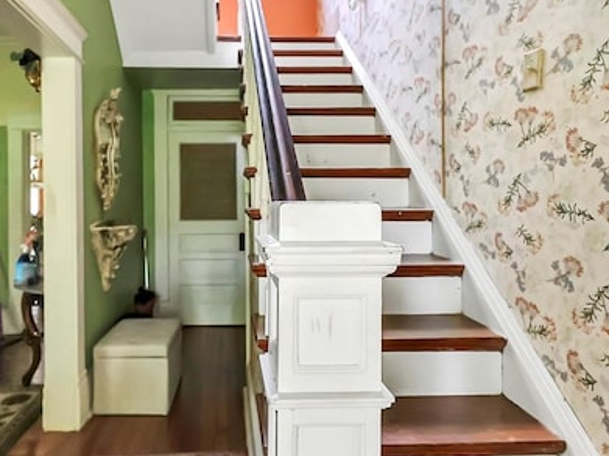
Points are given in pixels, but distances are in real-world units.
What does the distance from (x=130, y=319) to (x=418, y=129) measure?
7.14 feet

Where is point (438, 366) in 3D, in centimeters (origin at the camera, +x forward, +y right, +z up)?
(162, 43, -45)

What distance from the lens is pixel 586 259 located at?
1320mm

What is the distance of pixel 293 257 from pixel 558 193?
96 centimetres

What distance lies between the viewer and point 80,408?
8.24ft

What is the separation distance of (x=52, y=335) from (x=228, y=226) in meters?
2.25

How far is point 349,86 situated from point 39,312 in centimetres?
293

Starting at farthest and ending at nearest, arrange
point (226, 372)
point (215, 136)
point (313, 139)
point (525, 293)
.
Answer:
1. point (215, 136)
2. point (226, 372)
3. point (313, 139)
4. point (525, 293)

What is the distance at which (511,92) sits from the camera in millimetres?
1651

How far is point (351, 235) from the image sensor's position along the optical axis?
2.80ft

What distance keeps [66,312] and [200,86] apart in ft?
7.73

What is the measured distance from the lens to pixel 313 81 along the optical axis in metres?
3.32

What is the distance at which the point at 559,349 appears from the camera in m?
1.43

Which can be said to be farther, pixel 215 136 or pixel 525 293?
pixel 215 136

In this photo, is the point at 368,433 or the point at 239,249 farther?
the point at 239,249

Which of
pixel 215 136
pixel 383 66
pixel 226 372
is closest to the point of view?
pixel 383 66

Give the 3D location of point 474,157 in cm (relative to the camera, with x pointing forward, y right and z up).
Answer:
(191, 65, 27)

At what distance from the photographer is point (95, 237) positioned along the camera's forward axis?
2781 mm

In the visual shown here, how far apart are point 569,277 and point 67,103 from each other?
232 centimetres

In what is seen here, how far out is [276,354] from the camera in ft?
3.00

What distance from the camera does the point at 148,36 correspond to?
11.1 ft

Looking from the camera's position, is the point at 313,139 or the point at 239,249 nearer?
the point at 313,139

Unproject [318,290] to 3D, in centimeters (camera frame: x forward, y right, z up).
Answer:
(85, 2, -11)
